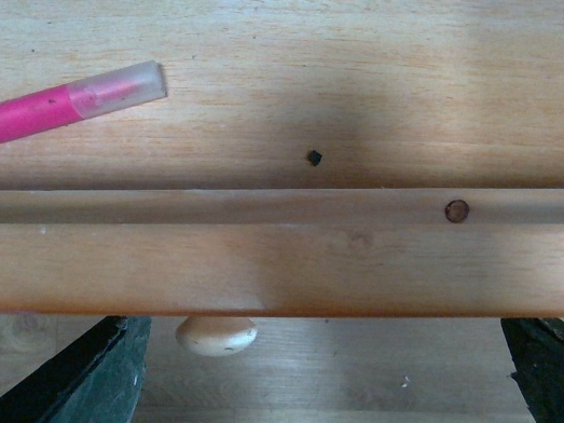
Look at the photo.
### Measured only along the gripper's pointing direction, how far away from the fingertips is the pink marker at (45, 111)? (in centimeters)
The fingertips would draw level with the pink marker at (45, 111) after a forward move of 8.0 cm.

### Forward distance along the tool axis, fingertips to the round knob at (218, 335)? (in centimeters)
Along the tool axis, the round knob at (218, 335) sits beyond the tool tip by 1.2 cm.

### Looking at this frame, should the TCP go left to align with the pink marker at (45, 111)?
Yes.

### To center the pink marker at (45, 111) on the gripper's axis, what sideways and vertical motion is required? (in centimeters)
In the end effector's frame, pointing the fingers straight at the pink marker at (45, 111) calls for a shift of 9.7 cm left and 2.0 cm up.

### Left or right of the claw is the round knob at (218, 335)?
Relative to the gripper, the round knob at (218, 335) is on the left.

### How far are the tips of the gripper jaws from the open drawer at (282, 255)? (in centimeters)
The gap between the jaw tips and the open drawer at (282, 255) is about 3.7 cm.

